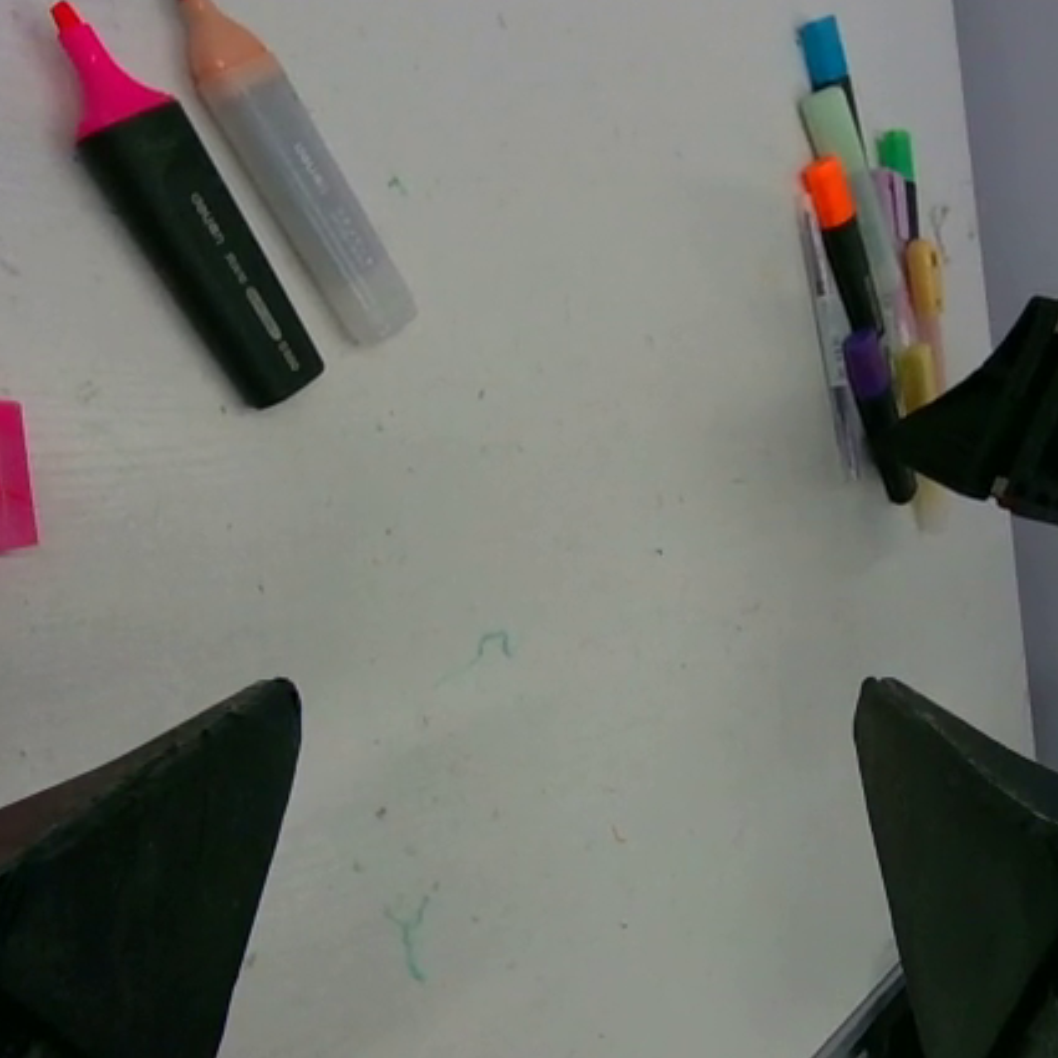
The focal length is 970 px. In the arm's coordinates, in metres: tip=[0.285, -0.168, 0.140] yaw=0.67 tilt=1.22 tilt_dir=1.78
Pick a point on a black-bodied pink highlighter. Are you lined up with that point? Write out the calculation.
Black-bodied pink highlighter: pixel (143, 153)
Where the gripper would land if lowered straight down: (173, 684)
Gap right in the image ~ -0.025 m
Gap up in the image ~ 0.120 m
Image right, in the arm's axes = (cos(yaw), sin(yaw)) = (cos(0.67), sin(0.67)) = (0.784, 0.621)
Image up, in the arm's axes = (-sin(yaw), cos(yaw)) = (-0.621, 0.784)
Move = gap right * image right + gap up * image up = -0.025 * (0.784, 0.621) + 0.120 * (-0.621, 0.784) = (-0.094, 0.079) m
Goal = tip + move = (0.285, -0.168) + (-0.094, 0.079) = (0.191, -0.089) m
Length of the move = sqrt((-0.094)**2 + 0.079**2) = 0.123 m
Lined up (within 0.02 m)? 0.123 >= 0.02, so no
